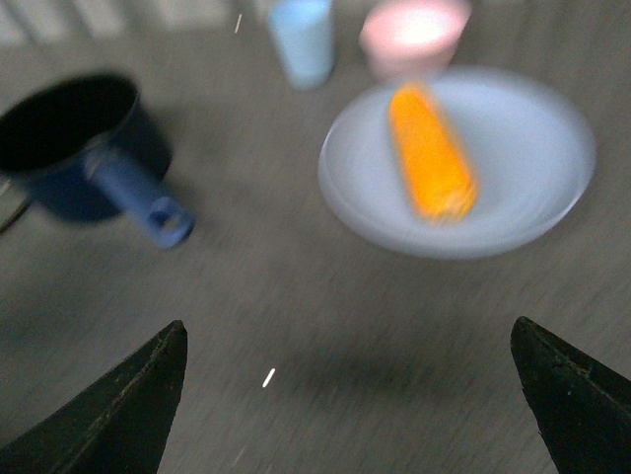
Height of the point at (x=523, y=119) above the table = 1.7 centimeters
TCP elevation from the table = 18.0 centimeters
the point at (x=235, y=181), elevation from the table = 0.0 centimeters
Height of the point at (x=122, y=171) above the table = 8.1 centimeters
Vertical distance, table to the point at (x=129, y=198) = 8.5 centimeters
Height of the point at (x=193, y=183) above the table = 0.0 centimeters
